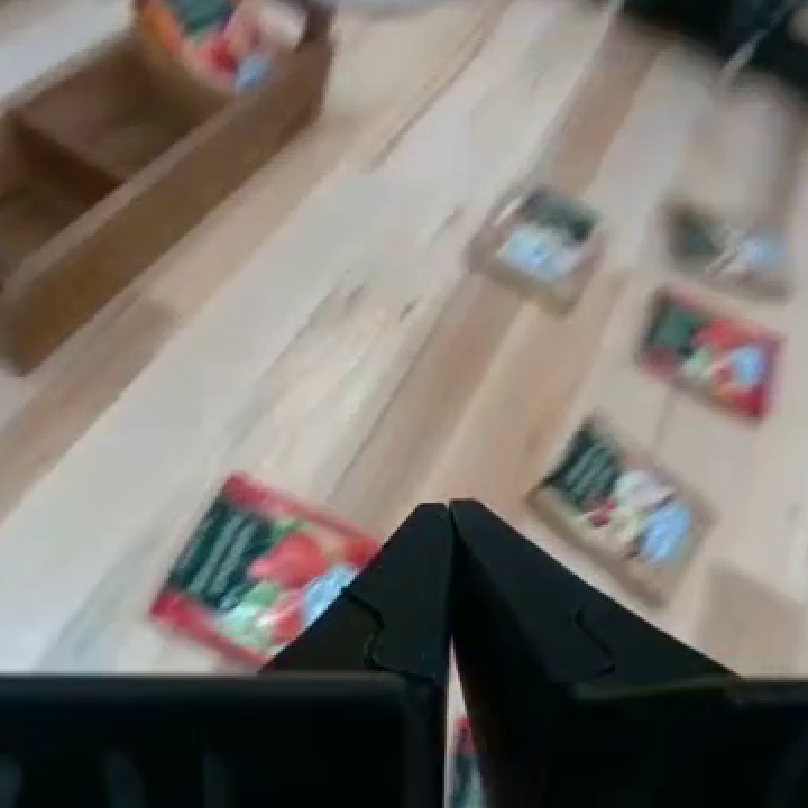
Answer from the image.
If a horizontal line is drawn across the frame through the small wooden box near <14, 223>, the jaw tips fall below it.
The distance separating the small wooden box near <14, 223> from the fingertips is 30.5 cm.
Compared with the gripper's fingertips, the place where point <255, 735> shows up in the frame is lower.
